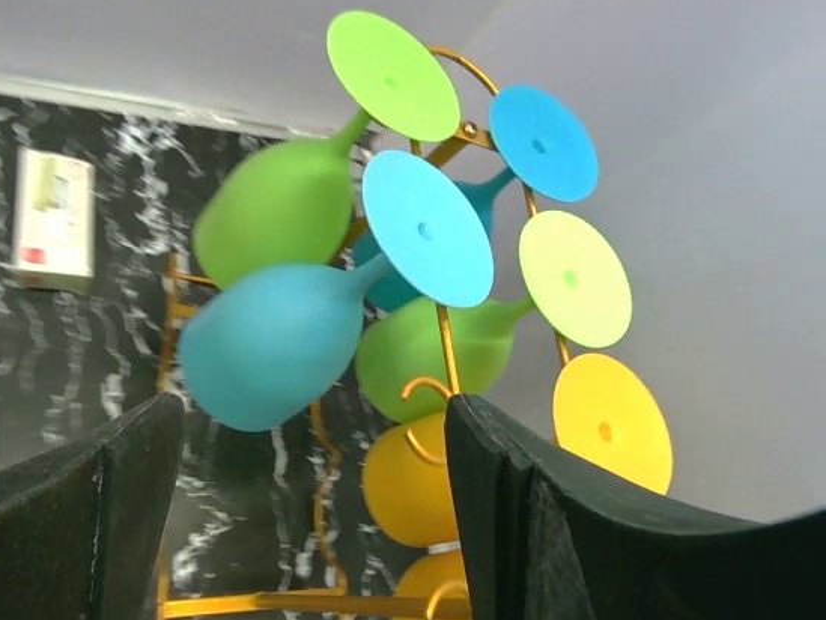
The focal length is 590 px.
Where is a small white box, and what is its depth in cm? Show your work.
Pixel: (54, 184)
Opposite edges: (51, 288), (58, 155)
Apparent size = sqrt((58 - 51)^2 + (288 - 155)^2) = 133 px
True size: about 11.6 cm
Distance = focal length * true size / apparent size = 590 * 11.6 / 133 = 51.5 cm
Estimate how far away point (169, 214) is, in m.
0.58
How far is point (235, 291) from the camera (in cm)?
30.9
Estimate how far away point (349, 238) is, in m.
0.39
